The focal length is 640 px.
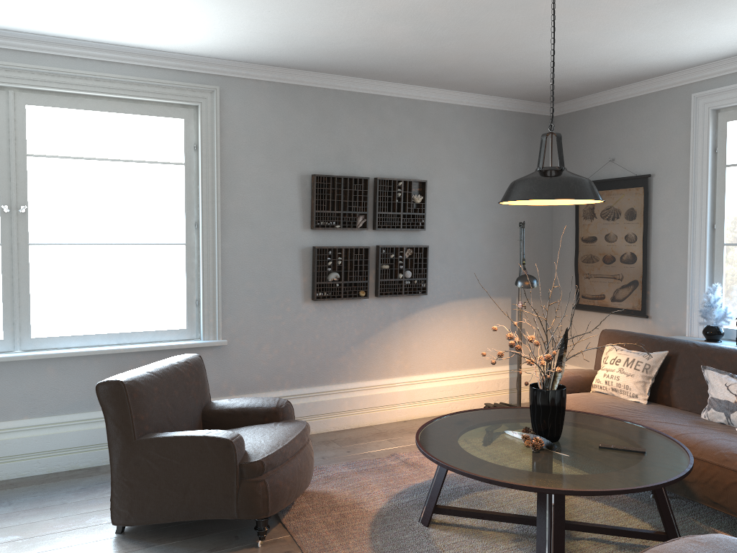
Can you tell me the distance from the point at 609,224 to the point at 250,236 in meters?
2.98

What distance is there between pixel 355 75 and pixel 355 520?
3179mm

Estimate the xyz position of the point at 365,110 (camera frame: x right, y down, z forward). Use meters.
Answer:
(-0.02, -1.28, 5.05)

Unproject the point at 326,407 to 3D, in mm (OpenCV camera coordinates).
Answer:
(-326, 1050, 4945)

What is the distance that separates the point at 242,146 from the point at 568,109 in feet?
9.88

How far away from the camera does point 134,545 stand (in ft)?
10.2

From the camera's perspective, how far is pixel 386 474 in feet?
13.1

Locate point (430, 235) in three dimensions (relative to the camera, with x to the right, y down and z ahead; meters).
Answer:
(0.52, -0.31, 5.38)

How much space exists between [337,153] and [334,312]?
48.9 inches

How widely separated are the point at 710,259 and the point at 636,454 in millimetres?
2298

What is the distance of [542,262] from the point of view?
597cm

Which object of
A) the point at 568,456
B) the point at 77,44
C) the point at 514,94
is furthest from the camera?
the point at 514,94

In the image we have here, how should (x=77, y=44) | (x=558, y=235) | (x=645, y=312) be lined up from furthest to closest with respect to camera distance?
(x=558, y=235), (x=645, y=312), (x=77, y=44)

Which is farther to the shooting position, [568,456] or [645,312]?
[645,312]

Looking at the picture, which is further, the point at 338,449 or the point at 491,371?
the point at 491,371

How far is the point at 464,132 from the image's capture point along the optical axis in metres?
5.50

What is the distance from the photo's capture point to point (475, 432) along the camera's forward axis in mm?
3308

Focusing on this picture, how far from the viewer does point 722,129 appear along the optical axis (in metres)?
4.56

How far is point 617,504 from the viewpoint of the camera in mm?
3563

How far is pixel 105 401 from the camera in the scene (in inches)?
125

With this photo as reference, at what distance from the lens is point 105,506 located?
3.55 m

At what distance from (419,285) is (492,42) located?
6.63 feet

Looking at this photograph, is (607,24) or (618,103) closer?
(607,24)
